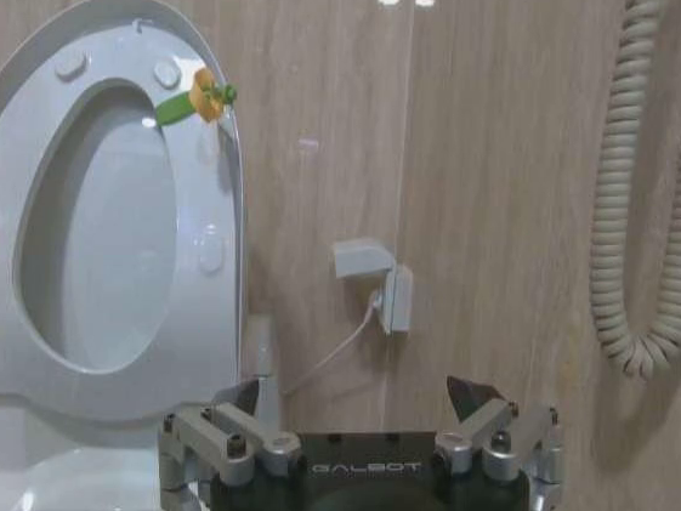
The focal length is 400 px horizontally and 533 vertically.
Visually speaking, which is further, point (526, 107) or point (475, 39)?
point (475, 39)

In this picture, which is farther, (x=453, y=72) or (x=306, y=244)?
(x=306, y=244)

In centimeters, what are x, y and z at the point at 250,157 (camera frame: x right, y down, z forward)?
(-21.4, -17.6, 94.3)

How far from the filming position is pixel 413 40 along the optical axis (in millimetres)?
931

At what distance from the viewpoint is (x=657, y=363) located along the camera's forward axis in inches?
8.96

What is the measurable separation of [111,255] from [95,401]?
16.1 centimetres

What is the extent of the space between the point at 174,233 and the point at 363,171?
517 millimetres

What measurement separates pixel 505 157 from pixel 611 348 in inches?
10.21

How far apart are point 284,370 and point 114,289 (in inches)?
19.65

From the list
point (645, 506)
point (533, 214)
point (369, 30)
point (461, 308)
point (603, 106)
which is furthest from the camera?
point (369, 30)

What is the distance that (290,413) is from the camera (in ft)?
3.349

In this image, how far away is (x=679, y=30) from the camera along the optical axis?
24.8cm

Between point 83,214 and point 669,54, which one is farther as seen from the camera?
point 83,214

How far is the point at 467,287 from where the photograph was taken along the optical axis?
540mm

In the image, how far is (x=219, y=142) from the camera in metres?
0.558

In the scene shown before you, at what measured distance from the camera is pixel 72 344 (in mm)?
573

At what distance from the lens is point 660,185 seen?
0.833 ft

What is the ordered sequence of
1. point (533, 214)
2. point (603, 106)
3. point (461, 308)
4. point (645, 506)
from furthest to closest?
point (461, 308) → point (533, 214) → point (603, 106) → point (645, 506)

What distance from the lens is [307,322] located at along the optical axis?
101.3 centimetres

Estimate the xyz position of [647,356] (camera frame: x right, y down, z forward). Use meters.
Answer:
(0.183, 0.045, 0.229)

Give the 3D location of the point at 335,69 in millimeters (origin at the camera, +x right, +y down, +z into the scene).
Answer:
(-10, -333, 943)

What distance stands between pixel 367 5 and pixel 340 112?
19.1 centimetres

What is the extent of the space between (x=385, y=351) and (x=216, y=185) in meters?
0.612
